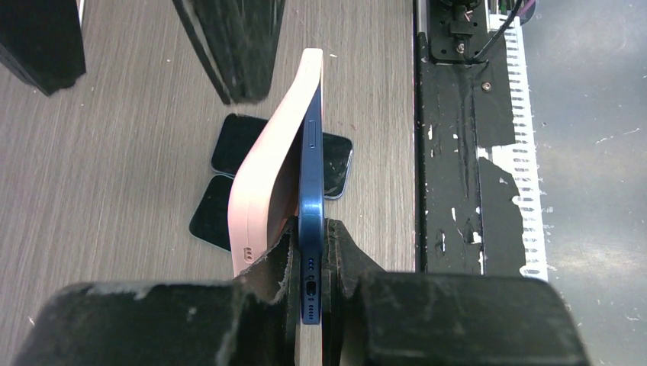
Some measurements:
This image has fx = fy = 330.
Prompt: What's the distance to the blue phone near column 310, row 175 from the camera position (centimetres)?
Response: 10.7

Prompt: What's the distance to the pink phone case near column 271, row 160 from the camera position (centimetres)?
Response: 10.3

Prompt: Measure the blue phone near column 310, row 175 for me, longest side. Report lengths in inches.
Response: 3.5

